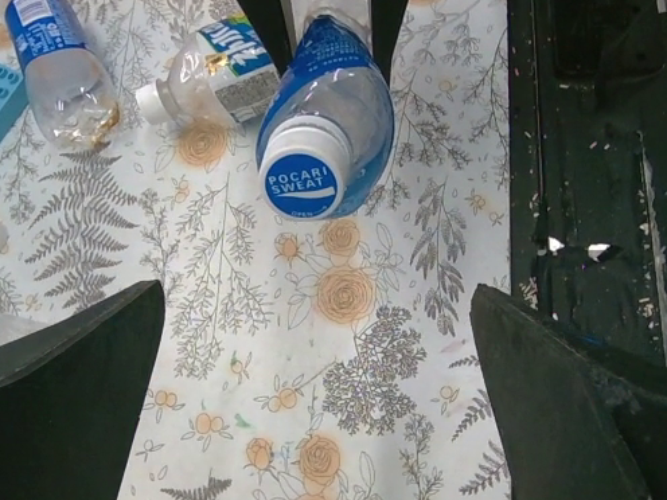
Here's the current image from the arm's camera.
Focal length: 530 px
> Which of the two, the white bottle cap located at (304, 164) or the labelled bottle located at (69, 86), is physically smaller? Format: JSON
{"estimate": "white bottle cap"}
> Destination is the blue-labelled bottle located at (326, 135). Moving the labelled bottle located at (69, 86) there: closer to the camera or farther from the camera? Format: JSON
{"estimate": "closer"}
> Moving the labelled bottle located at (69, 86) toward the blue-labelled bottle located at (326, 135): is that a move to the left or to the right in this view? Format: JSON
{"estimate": "right"}
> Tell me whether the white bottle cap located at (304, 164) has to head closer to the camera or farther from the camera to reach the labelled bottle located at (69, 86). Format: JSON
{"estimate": "farther"}
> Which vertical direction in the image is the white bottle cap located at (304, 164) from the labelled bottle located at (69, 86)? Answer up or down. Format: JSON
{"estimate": "down"}
